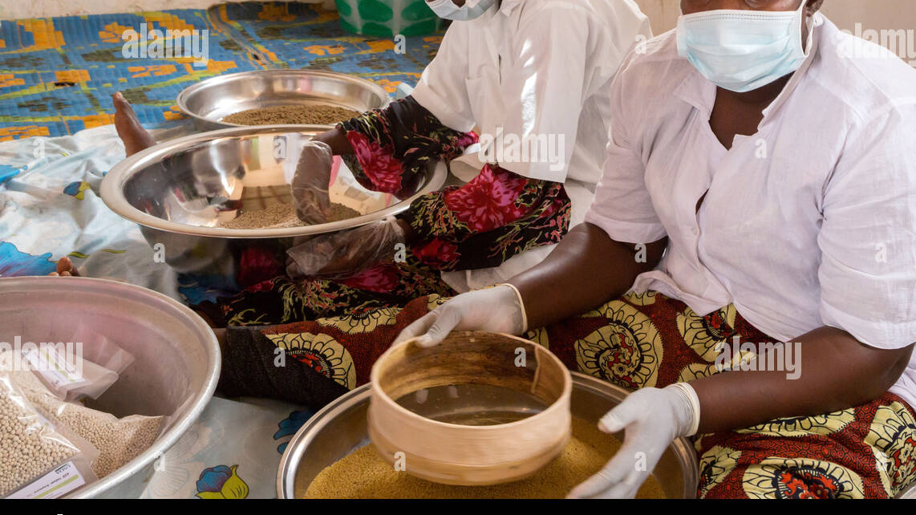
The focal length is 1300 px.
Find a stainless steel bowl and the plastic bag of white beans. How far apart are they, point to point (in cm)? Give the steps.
Stainless steel bowl: pixel (354, 434), depth ≈ 177.6 cm
Plastic bag of white beans: pixel (94, 425), depth ≈ 170.9 cm
Offset in the image plane ≈ 33.3 cm
Depth offset = 177.6 − 170.9 = 6.7 cm
Straight-line distance = √(offset in the image plane² + depth offset²) = √(33.3² + 6.7²) = 34.0 cm
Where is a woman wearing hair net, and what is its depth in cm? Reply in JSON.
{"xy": [764, 224], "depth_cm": 174.3}
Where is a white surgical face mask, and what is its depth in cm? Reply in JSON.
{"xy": [743, 45], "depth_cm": 168.2}
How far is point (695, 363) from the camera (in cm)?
181.2
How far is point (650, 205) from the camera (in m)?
1.952
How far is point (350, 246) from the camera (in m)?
2.246
